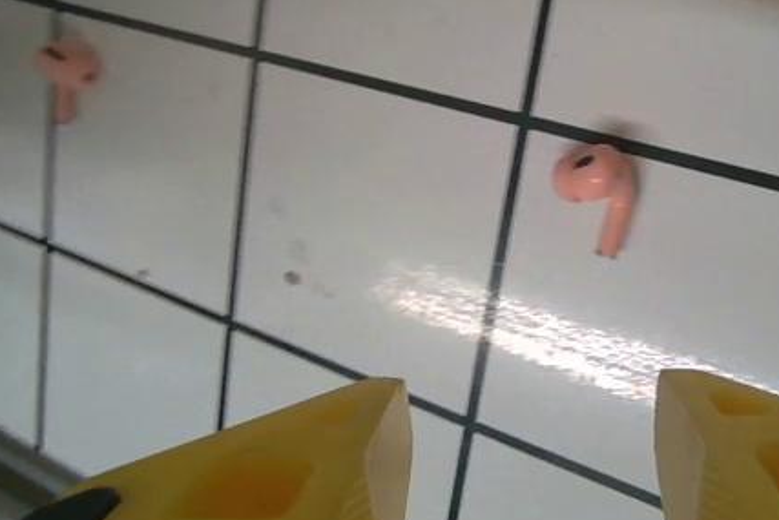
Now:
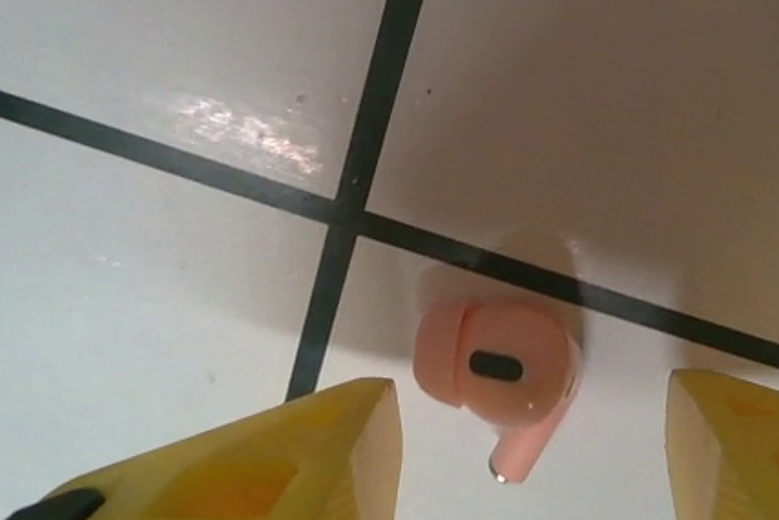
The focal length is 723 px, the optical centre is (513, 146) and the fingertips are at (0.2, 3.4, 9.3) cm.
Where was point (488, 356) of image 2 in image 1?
[582, 159]
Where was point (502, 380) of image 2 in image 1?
[586, 165]
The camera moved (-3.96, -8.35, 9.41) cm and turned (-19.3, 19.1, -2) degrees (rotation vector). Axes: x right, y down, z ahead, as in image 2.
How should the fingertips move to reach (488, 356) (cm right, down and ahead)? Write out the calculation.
Same point in image 1: (582, 159)
Lens distortion: small
Without the rotation = (582, 159) rotated by (19.3, -19.1, 2) degrees = (336, -100)
Shift in y = -100 − 356 = -456 px
Pixels from centre = -100 − 146 = -246 px
Depth = (focal length × move down − pixels from centre × move ahead) ÷ shift = (723 × (-8.35) − (-246) × 9.41) ÷ (-456) = (-6037.05 − (-2314.86)) ÷ (-456) = -3722.19 ÷ (-456) = 8.2 cm
Right of the camera = (x − centre x) × depth ÷ focal length = (488 − 513) × 8.2 ÷ 723 = -0.3 cm
Down from the camera = (y − centre y) × depth ÷ focal length = (356 − 146) × 8.2 ÷ 723 = 2.4 cm
Offset = (right, down, depth) − fingertips = (-0.3, 2.4, 8.2) − (0.2, 3.4, 9.3) = (-0.5, -1.0, -1.1) cm
Between the fingers? maybe
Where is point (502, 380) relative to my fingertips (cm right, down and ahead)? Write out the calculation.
Same point in image 1: (586, 165)
Lens distortion: small
Without the rotation = (586, 165) rotated by (19.3, -19.1, 2) degrees = (341, -93)
Shift in y = -93 − 380 = -473 px
Pixels from centre = -93 − 146 = -239 px
Depth = (focal length × move down − pixels from centre × move ahead) ÷ shift = (723 × (-8.35) − (-239) × 9.41) ÷ (-473) = (-6037.05 − (-2248.99)) ÷ (-473) = -3788.06 ÷ (-473) = 8.0 cm
Right of the camera = (x − centre x) × depth ÷ focal length = (502 − 513) × 8.0 ÷ 723 = -0.1 cm
Down from the camera = (y − centre y) × depth ÷ focal length = (380 − 146) × 8.0 ÷ 723 = 2.6 cm
Offset = (right, down, depth) − fingertips = (-0.1, 2.6, 8.0) − (0.2, 3.4, 9.3) = (-0.3, -0.8, -1.3) cm
Between the fingers? maybe
